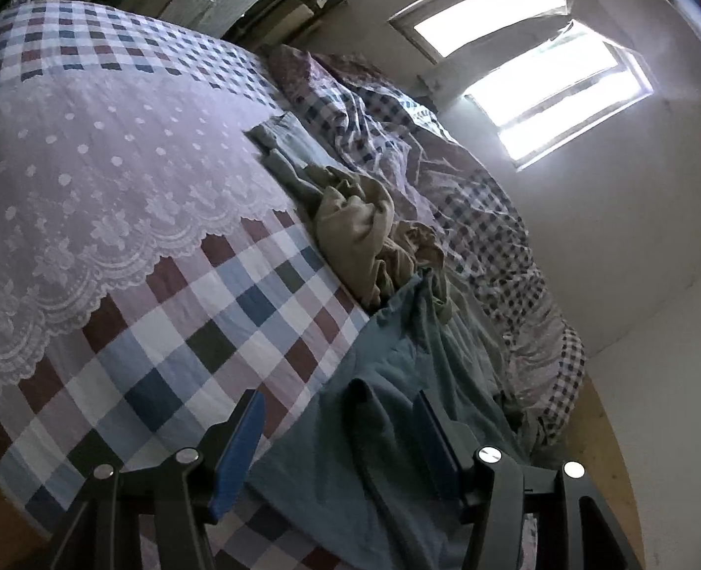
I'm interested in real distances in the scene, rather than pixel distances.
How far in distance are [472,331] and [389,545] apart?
613 mm

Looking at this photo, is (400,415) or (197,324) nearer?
(197,324)

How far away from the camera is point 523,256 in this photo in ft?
3.286

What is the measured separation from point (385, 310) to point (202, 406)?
0.742 feet

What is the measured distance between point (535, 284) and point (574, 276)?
1.695 ft

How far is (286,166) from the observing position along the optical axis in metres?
0.333

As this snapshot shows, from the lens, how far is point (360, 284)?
31.6cm

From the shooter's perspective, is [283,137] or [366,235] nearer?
[366,235]

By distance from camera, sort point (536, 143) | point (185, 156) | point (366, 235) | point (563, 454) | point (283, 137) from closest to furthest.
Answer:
point (185, 156)
point (366, 235)
point (283, 137)
point (563, 454)
point (536, 143)

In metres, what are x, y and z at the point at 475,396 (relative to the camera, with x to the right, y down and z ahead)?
(0.189, 0.162, 0.408)

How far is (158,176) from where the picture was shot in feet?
0.584

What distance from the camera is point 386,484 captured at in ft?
0.648

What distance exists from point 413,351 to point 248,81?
1.937 feet

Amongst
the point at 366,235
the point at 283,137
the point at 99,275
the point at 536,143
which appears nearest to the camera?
the point at 99,275

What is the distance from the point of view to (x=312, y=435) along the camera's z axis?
0.178m

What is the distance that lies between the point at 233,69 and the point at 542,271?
1.521 m

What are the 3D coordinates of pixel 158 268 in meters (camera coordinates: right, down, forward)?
(-0.112, -0.012, 0.154)

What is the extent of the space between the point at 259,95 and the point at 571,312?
1.707 meters

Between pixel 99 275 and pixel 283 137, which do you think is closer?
pixel 99 275

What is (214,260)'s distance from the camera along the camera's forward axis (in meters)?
0.191

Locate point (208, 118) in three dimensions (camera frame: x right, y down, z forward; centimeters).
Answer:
(-15.0, -18.5, 27.0)

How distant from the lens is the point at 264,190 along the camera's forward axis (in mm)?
277

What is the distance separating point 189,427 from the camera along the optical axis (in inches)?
5.03
